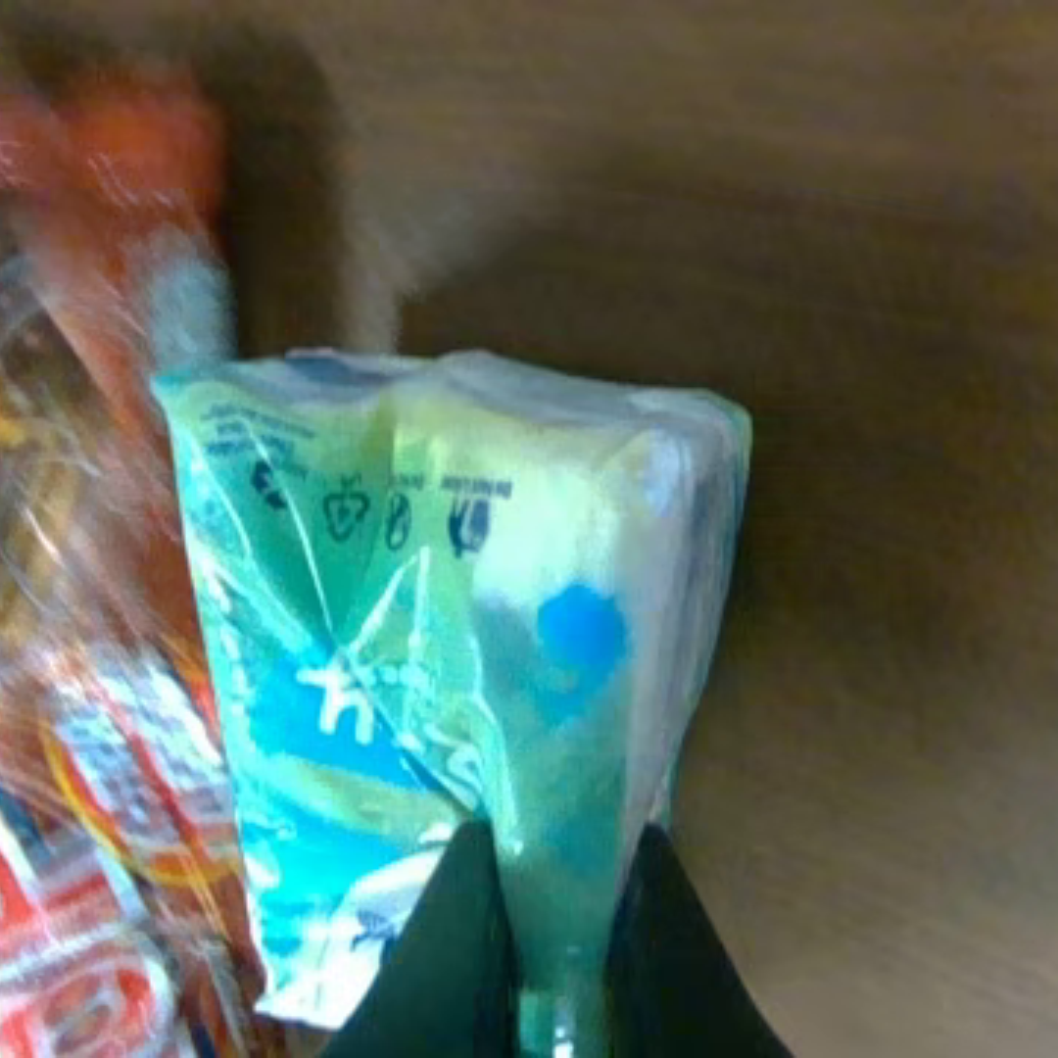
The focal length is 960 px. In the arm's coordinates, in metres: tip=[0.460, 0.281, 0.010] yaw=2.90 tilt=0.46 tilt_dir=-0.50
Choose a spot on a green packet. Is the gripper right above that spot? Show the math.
Green packet: at (459, 512)
Where the gripper would land: (621, 789)
Offset right in the picture ≈ -0.004 m
Offset up in the picture ≈ 0.039 m
Picture right, in the arm's axes = (cos(yaw), sin(yaw)) = (cos(2.90), sin(2.90)) = (-0.971, 0.239)
Picture up, in the arm's axes = (-sin(yaw), cos(yaw)) = (-0.239, -0.971)
Move = offset right × picture right + offset up × picture up = -0.004 × (-0.971, 0.239) + 0.039 × (-0.239, -0.971) = (-0.005, -0.039) m
Goal = tip + move = (0.460, 0.281) + (-0.005, -0.039) = (0.455, 0.242) m
Length of the move = √((-0.005)² + (-0.039)²) = 0.039 m
Lined up (within 0.02 m)? 0.039 ≥ 0.02, so no
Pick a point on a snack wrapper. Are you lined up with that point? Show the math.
Snack wrapper: at (60, 263)
Where the gripper would land: (621, 789)
Offset right in the picture ≈ -0.059 m
Offset up in the picture ≈ 0.057 m
Picture right, in the arm's axes = (cos(yaw), sin(yaw)) = (cos(2.90), sin(2.90)) = (-0.971, 0.239)
Picture up, in the arm's axes = (-sin(yaw), cos(yaw)) = (-0.239, -0.971)
Move = offset right × picture right + offset up × picture up = -0.059 × (-0.971, 0.239) + 0.057 × (-0.239, -0.971) = (0.044, -0.069) m
Goal = tip + move = (0.460, 0.281) + (0.044, -0.069) = (0.504, 0.212) m
Length of the move = √(0.044² + (-0.069)²) = 0.082 m
Lined up (within 0.02 m)? 0.082 ≥ 0.02, so no
